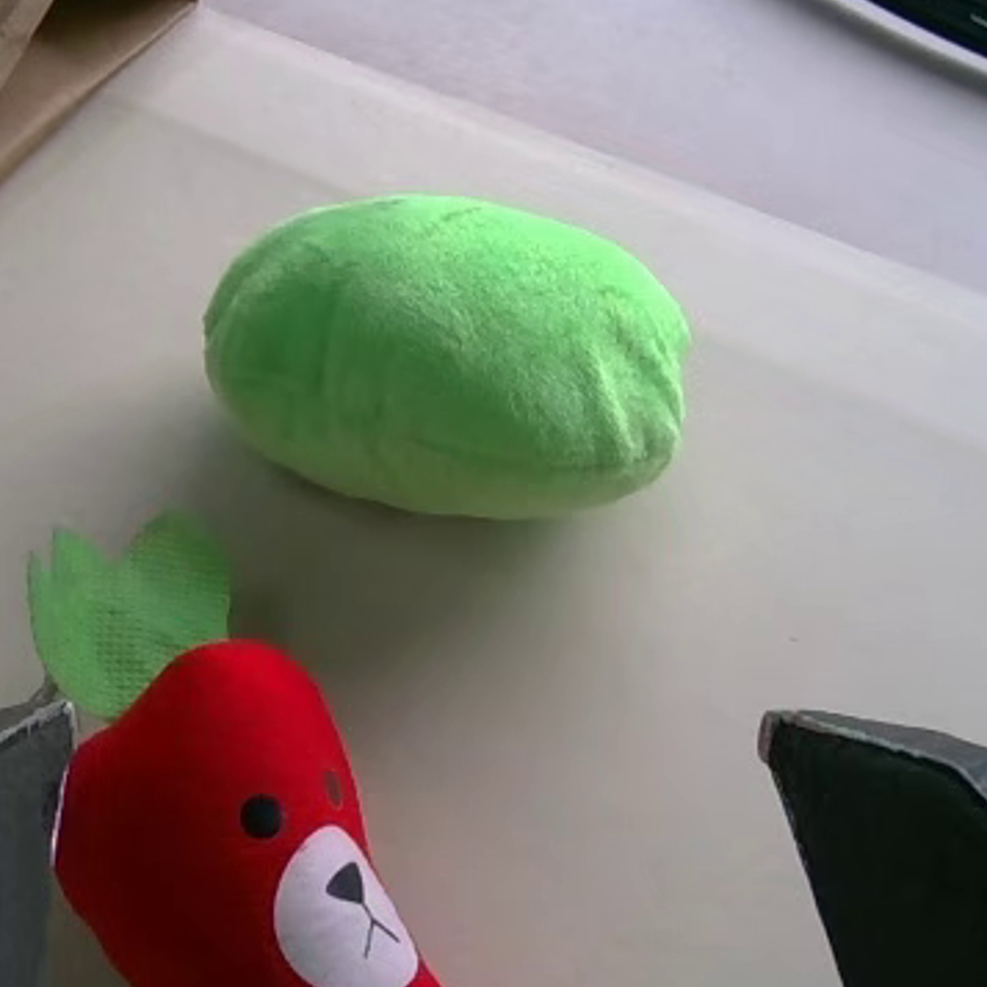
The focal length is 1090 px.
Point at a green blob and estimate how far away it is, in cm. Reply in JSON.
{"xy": [440, 355], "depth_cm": 18.5}
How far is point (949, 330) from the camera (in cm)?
27.9
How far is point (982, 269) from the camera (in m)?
0.296
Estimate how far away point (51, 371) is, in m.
0.229
